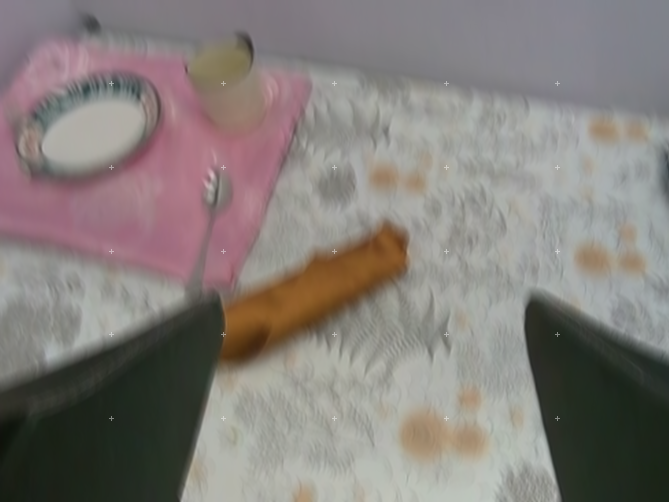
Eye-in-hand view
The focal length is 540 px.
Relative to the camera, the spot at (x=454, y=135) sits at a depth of 693 mm.
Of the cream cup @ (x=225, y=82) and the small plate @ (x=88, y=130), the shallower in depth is the cream cup.
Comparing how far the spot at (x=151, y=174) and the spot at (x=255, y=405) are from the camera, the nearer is the spot at (x=255, y=405).
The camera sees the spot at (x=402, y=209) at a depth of 638 mm.
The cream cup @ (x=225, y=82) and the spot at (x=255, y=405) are 390 mm apart.
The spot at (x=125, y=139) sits 756 mm from the camera.
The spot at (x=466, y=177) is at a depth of 651 mm.
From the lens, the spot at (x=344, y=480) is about 482 mm away.
